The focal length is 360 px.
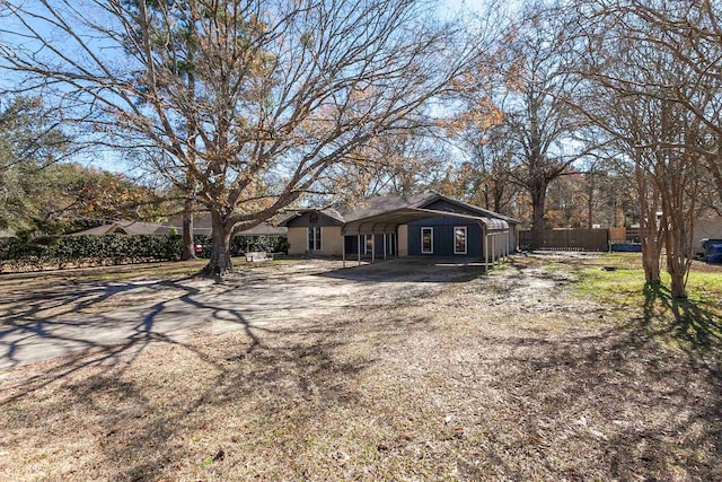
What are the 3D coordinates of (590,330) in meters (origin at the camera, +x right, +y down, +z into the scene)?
(3.74, 1.45, 5.87)

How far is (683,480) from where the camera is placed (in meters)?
2.40

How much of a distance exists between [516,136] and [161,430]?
86.5ft

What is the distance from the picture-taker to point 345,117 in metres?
12.0

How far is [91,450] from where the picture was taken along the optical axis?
2.86 metres

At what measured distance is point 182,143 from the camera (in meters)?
10.1

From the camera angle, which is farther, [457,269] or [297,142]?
[457,269]

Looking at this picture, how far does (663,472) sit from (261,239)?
25954 mm

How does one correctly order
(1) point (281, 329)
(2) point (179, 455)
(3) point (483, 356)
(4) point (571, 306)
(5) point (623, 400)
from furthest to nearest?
(4) point (571, 306), (1) point (281, 329), (3) point (483, 356), (5) point (623, 400), (2) point (179, 455)

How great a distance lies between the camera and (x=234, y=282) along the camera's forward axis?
41.8 ft

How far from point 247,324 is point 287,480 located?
4.61 metres

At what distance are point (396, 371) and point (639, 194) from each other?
29.4 feet

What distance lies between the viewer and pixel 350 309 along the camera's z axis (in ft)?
25.9

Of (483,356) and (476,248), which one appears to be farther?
(476,248)

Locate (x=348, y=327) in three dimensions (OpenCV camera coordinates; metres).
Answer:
(-0.23, 1.53, 6.34)

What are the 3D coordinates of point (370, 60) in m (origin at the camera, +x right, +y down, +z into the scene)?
(0.28, -5.26, 10.50)

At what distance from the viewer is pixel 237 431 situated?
3.07m

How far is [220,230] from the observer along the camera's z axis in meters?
14.2

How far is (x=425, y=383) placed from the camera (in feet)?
12.9

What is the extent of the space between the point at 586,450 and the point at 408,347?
264 cm

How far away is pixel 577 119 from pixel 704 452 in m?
7.40

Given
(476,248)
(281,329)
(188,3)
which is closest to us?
(281,329)

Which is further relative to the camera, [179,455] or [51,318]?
[51,318]
